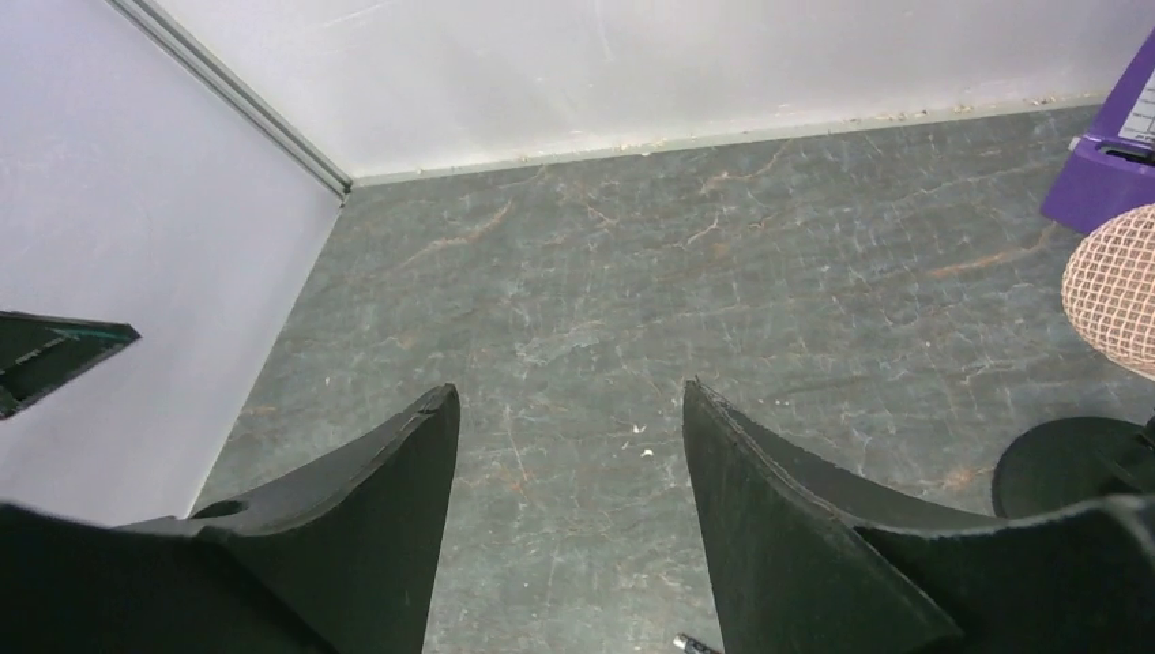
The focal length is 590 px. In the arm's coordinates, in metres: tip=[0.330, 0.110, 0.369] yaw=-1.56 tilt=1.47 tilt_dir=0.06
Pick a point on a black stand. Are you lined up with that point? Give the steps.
Black stand: pixel (1080, 459)
Spot straight below the gripper: (789, 595)
Error right in the picture ≈ 0.195 m
Error up in the picture ≈ 0.065 m
Picture right, in the arm's axes = (cos(yaw), sin(yaw)) = (cos(-1.56), sin(-1.56)) = (0.011, -1.000)
Picture up, in the arm's axes = (-sin(yaw), cos(yaw)) = (1.000, 0.011)
Move = error right × picture right + error up × picture up = 0.195 × (0.011, -1.000) + 0.065 × (1.000, 0.011) = (0.067, -0.194) m
Goal = tip + move = (0.330, 0.110) + (0.067, -0.194) = (0.397, -0.084) m
Length of the move = √(0.067² + (-0.194)²) = 0.205 m
Lined up (within 0.02 m)? 0.205 ≥ 0.02, so no
